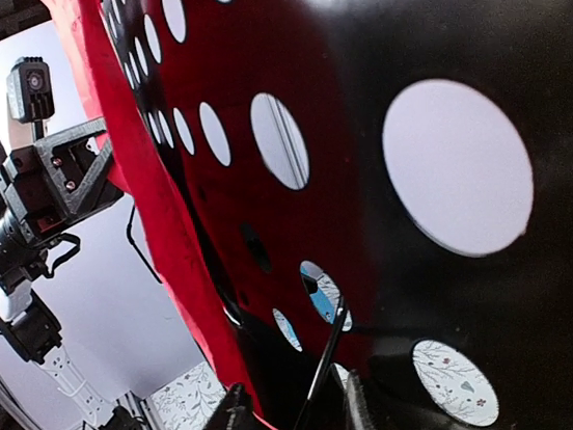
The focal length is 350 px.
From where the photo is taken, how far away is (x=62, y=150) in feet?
0.723

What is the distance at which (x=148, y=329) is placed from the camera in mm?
847

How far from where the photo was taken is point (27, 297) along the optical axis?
16.06 inches

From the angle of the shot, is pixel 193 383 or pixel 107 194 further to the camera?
pixel 193 383

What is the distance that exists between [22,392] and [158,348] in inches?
15.82

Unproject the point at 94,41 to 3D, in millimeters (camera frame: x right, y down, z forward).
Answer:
(-111, -100, 167)

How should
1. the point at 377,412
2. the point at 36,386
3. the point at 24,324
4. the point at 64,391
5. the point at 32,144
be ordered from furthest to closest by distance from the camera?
1. the point at 36,386
2. the point at 64,391
3. the point at 24,324
4. the point at 32,144
5. the point at 377,412

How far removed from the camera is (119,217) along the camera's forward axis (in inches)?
30.60

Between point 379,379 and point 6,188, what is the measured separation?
0.838ft

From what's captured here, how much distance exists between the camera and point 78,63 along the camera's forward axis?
19.6 cm

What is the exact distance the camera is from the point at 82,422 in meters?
0.725

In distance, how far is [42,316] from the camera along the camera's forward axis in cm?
47.8

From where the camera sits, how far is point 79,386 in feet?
1.686

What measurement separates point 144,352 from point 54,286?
0.299 m

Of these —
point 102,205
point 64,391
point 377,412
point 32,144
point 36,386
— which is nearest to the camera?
point 377,412

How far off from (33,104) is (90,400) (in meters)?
0.557

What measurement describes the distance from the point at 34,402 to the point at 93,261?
42.8 cm

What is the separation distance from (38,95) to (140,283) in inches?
26.61

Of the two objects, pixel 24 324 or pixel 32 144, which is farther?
pixel 24 324

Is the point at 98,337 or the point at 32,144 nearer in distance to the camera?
the point at 32,144

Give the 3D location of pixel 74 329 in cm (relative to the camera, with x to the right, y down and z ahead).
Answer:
(-52.2, 28.1, 73.2)

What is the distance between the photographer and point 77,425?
2.387ft

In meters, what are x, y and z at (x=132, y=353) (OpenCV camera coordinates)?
(-0.407, 0.364, 0.825)
